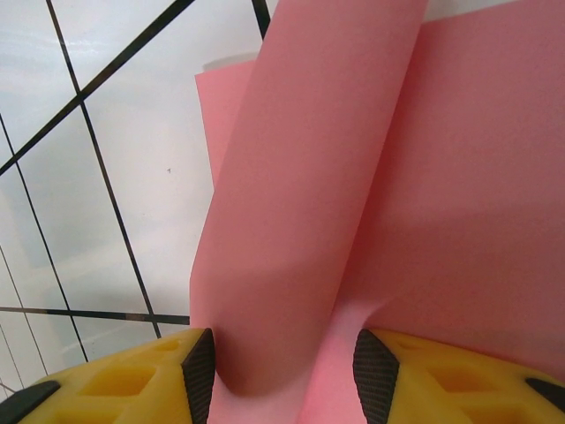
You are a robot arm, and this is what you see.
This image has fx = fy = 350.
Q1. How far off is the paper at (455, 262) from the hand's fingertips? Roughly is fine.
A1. Around 5 centimetres

